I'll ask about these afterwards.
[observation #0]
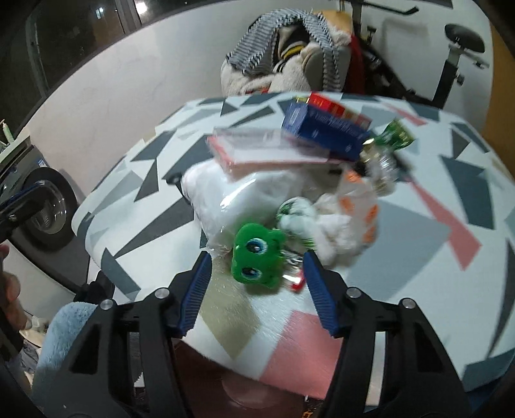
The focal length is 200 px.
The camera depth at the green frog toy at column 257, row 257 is 13.7cm.
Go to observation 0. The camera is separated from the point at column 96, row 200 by 34.6cm.
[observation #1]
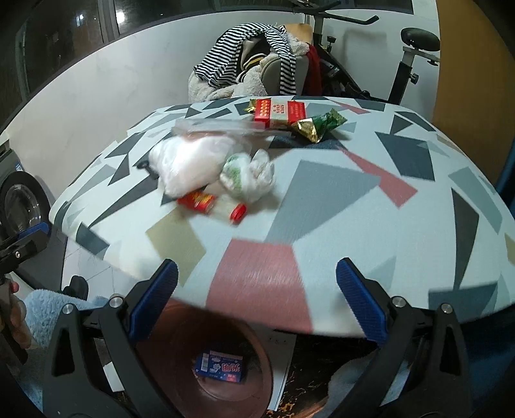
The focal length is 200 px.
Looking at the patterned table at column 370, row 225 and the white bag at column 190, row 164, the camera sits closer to the patterned table.
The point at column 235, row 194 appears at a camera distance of 19.8cm.
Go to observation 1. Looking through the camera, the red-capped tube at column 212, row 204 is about 20.6cm away.
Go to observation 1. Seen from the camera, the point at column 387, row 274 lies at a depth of 12.7cm.
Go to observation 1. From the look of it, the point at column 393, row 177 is 20.5cm from the camera.
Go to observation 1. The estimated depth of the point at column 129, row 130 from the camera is 53.7cm.
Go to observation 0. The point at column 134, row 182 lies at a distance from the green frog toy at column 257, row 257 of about 32.8cm.
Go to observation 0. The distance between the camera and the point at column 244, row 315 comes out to 14.4cm.
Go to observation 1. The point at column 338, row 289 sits 13.0cm from the camera.
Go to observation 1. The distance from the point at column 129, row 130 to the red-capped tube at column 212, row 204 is 57.2cm.
